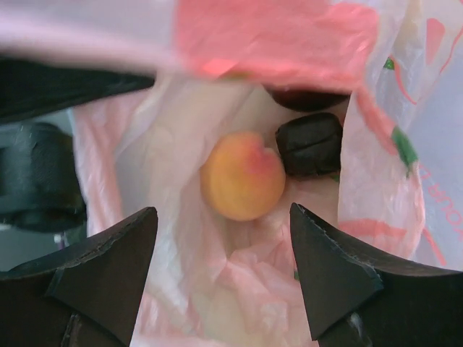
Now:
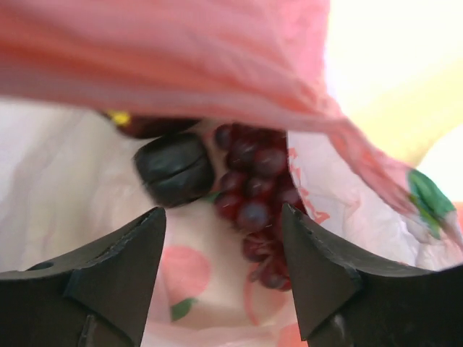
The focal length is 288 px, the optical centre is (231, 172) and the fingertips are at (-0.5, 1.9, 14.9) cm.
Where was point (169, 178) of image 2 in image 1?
[304, 149]
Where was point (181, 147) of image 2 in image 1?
[317, 124]
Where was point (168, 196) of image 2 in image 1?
[302, 166]
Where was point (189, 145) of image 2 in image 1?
[324, 123]
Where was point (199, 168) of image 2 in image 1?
[330, 143]
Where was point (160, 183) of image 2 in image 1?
[297, 152]
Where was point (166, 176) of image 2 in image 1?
[302, 147]
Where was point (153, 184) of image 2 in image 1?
[291, 153]
